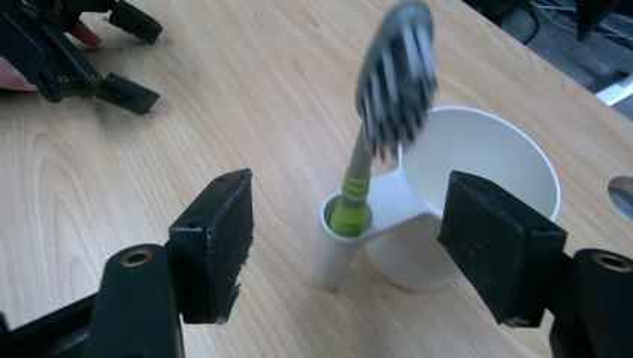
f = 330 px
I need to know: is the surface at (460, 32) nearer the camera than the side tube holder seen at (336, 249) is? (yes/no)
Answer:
no
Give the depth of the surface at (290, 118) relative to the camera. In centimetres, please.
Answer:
approx. 28.4 centimetres
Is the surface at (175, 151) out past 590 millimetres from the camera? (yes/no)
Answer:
no
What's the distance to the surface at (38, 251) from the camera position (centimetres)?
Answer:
approx. 20.8 centimetres
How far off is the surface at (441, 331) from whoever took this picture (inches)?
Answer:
approx. 7.9 inches
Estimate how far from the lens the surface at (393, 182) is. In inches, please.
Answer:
approx. 5.5 inches
